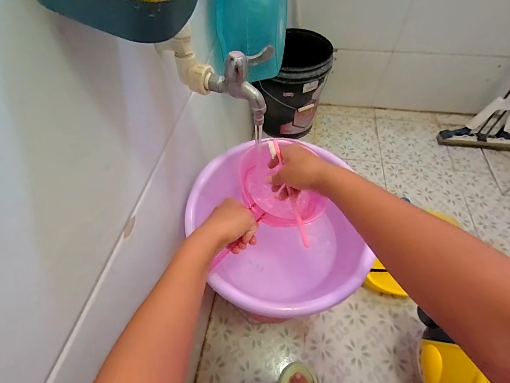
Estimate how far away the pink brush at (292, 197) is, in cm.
40.4
